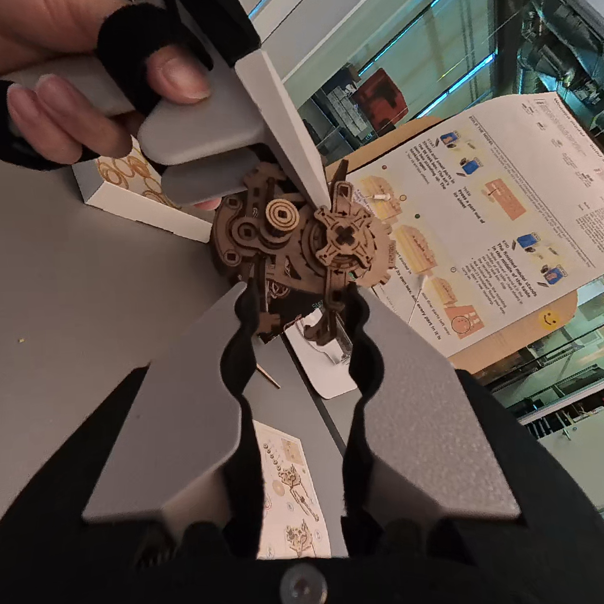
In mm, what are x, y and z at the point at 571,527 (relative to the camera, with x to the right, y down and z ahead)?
(42, 35, 58)

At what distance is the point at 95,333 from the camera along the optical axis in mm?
303

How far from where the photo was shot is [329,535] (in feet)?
1.251

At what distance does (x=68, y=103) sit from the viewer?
0.539 feet

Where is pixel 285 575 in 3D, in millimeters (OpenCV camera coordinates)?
(-2, 37, 50)

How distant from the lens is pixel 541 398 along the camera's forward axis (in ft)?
15.171

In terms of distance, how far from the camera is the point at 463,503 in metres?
0.062

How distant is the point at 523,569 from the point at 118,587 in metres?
0.055

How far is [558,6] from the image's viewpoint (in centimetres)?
315.7

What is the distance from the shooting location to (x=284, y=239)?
0.150 m

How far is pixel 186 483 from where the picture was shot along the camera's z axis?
0.217 feet

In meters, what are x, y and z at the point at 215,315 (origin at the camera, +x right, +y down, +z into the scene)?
(-0.024, 0.005, 0.111)

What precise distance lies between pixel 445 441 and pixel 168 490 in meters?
0.051

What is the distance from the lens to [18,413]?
229 millimetres
